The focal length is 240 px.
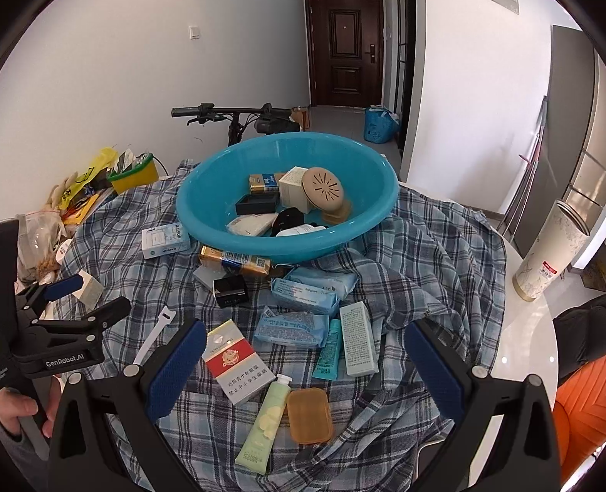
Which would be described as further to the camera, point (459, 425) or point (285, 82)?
point (285, 82)

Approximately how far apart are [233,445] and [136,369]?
0.662 feet

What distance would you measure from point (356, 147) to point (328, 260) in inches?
9.53

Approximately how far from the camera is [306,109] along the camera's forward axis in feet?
8.765

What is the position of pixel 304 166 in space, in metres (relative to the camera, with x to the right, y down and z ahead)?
(0.004, -0.169, 0.487)

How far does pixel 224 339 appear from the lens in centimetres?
24.3

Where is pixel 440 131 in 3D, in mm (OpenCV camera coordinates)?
(877, -738, 1197)

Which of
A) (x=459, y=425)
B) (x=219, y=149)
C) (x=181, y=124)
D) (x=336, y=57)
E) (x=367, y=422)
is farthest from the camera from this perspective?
(x=336, y=57)

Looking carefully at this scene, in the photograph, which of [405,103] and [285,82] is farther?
[285,82]

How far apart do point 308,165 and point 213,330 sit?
37.5cm

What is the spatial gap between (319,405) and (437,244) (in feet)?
0.919

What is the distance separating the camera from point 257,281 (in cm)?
33.0

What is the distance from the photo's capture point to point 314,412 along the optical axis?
0.190 m

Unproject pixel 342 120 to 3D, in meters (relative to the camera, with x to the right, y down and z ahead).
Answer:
(0.562, -1.804, 3.037)

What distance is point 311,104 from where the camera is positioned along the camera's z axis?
361.9 cm

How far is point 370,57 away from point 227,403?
13.998 feet

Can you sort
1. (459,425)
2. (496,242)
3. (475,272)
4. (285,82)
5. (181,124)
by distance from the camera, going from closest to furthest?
(459,425) < (475,272) < (496,242) < (181,124) < (285,82)

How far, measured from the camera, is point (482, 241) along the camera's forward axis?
0.344 metres

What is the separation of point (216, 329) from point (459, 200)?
1.866 meters

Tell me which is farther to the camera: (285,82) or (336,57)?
(336,57)

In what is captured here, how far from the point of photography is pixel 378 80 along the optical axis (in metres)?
3.047

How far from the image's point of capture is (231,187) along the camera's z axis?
0.452 metres

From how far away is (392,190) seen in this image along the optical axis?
305mm
